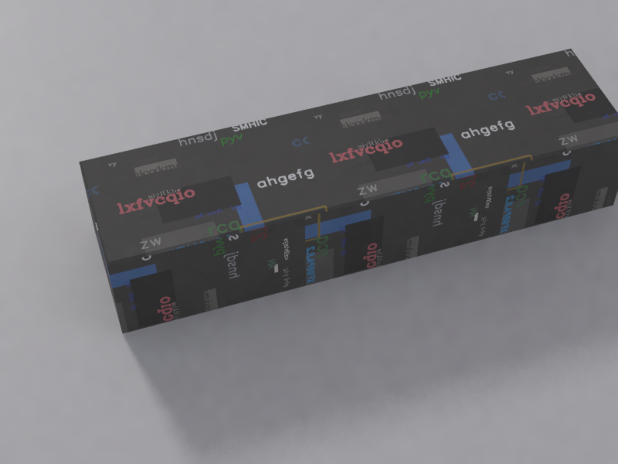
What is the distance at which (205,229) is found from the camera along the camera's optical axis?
358mm

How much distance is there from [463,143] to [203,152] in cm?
8.6

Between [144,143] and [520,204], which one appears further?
[144,143]

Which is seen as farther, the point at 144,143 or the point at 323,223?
the point at 144,143

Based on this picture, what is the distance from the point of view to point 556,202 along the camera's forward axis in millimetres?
399

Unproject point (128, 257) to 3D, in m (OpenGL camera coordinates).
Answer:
(-0.055, -0.008, -0.351)

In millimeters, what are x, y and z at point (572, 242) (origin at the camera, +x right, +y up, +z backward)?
(93, -4, -401)

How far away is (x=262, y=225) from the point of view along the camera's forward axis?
35.9cm

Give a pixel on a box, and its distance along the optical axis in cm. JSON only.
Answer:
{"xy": [349, 186], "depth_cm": 36.9}

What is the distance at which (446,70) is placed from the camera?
46.0 cm

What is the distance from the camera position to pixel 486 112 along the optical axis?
391mm

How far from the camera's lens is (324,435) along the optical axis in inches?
13.85

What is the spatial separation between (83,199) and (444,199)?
13.3 centimetres

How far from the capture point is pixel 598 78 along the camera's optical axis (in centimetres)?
45.7

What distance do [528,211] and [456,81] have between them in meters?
0.052

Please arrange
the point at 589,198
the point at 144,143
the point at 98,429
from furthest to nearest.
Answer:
the point at 144,143
the point at 589,198
the point at 98,429

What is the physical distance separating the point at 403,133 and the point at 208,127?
0.090 metres

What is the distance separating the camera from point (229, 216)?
36.1 cm
